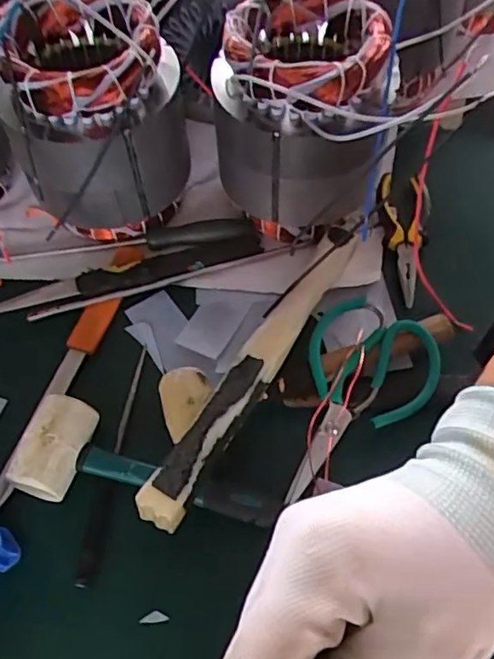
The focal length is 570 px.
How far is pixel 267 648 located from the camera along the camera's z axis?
164 millimetres

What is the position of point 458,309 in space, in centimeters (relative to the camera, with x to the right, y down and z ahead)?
(22.0, -2.0, 59.7)

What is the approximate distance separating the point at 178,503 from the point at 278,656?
21.7 centimetres

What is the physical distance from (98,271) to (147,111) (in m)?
0.149

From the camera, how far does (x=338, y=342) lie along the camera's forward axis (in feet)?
1.689

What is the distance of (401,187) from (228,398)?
0.332m

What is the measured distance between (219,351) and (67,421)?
0.467ft

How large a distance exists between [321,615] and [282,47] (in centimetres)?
47.0

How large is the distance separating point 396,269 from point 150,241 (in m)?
0.242

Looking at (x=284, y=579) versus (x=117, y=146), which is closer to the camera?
(x=284, y=579)

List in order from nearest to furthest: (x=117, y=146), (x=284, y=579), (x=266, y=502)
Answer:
(x=284, y=579) < (x=266, y=502) < (x=117, y=146)

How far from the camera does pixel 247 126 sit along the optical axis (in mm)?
464

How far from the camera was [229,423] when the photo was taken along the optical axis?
410 mm

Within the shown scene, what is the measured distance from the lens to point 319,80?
42.2 cm

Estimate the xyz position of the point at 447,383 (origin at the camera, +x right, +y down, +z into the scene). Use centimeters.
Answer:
(16.9, 4.6, 48.0)

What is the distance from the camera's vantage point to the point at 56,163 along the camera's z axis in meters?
0.480

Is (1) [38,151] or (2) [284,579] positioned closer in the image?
(2) [284,579]

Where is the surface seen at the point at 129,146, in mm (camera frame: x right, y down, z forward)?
(-95, -146, 472)

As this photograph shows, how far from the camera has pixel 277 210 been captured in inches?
20.56

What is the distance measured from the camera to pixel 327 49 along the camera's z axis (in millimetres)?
509

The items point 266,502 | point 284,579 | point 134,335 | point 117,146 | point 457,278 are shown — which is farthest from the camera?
point 457,278

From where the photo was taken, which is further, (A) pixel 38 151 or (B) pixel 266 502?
(A) pixel 38 151

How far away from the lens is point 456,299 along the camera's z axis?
59.6cm
